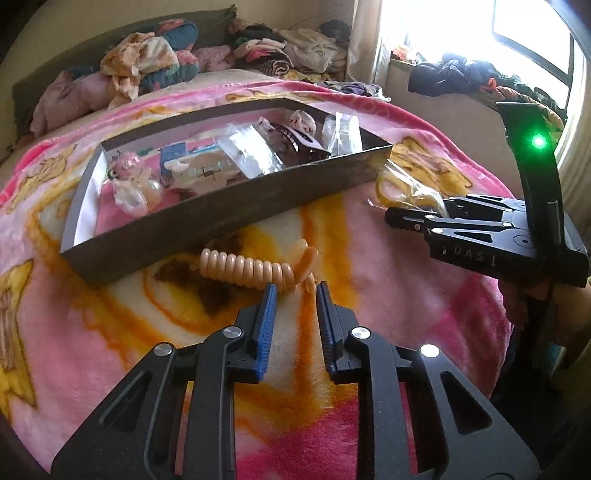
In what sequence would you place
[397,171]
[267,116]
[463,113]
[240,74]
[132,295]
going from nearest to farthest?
[132,295], [397,171], [267,116], [240,74], [463,113]

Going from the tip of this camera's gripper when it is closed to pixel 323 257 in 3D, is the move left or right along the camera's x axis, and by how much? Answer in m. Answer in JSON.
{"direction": "right", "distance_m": 0.020}

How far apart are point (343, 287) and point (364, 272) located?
2.0 cm

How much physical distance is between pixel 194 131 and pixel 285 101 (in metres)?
0.16

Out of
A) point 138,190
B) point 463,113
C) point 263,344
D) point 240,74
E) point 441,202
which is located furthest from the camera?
point 463,113

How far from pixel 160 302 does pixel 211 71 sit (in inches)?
64.27

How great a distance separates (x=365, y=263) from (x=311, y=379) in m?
0.09

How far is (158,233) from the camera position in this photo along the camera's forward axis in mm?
122

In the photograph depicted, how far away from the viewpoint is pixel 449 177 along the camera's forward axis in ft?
0.85

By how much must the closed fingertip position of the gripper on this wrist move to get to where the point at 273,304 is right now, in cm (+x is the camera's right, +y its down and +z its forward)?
(-1.0, -0.3, -2.9)

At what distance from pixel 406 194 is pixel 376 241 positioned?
0.177 feet

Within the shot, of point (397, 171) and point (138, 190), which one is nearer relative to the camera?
point (138, 190)

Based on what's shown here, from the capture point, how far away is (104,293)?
111 mm

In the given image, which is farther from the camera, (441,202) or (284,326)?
(441,202)

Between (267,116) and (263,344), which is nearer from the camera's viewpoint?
(263,344)

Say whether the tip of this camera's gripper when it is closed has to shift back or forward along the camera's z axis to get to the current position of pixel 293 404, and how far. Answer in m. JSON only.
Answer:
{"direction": "back", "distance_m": 0.038}

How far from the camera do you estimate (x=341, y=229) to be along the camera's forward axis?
178 mm

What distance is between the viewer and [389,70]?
54.59 inches

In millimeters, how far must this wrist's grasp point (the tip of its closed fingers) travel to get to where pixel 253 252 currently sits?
42

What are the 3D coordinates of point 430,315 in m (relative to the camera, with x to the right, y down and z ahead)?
(0.095, 0.056, 0.132)

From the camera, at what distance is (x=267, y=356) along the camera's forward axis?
0.07 m

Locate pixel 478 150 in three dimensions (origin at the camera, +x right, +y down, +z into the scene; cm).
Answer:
(121.3, -56.2, 106.6)

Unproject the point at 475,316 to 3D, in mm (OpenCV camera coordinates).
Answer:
(143, 64, 130)

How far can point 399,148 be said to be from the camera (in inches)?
12.69

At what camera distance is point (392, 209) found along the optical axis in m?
0.18

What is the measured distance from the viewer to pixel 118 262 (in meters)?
0.11

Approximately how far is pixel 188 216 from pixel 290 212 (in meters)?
0.08
